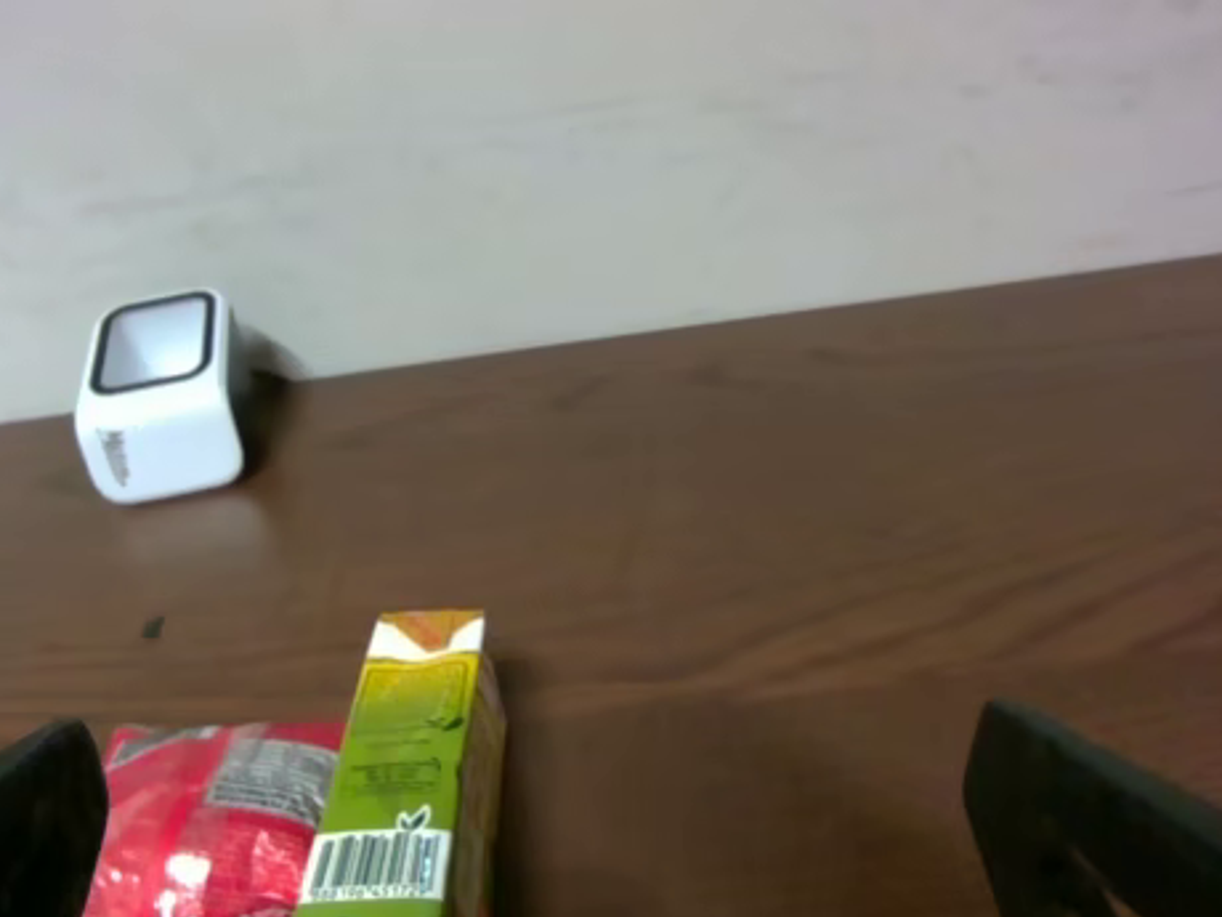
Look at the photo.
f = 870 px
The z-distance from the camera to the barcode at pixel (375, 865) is 0.21 metres.
